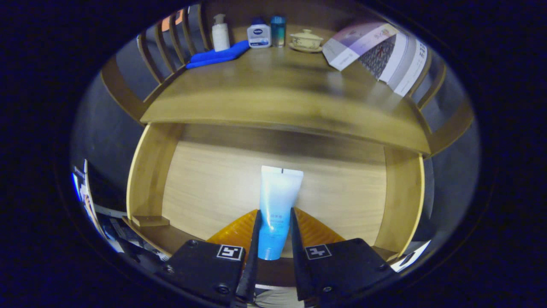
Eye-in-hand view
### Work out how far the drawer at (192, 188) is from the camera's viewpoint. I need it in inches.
9.0 in from the camera.

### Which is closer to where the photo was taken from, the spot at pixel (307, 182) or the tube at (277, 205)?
It's the tube at (277, 205).

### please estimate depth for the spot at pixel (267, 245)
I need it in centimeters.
The depth is 11.6 cm.

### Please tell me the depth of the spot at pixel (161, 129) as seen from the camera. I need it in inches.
It's about 7.9 in away.

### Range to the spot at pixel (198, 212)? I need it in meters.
Maybe 0.209 m.

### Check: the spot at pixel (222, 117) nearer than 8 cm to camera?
No

